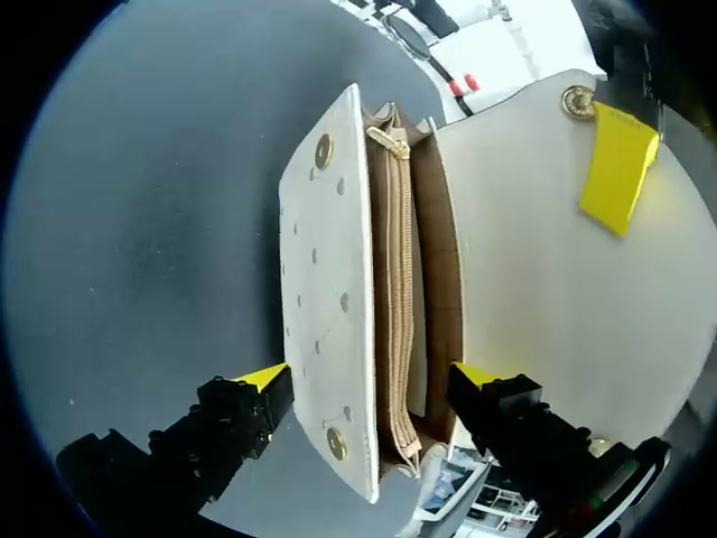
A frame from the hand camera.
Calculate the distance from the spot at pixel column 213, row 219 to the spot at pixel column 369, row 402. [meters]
0.17 m
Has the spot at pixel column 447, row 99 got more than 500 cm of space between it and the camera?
nope
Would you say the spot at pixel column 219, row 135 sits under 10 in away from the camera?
yep
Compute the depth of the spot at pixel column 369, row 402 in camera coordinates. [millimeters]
75 mm
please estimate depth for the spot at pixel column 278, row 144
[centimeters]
19 cm
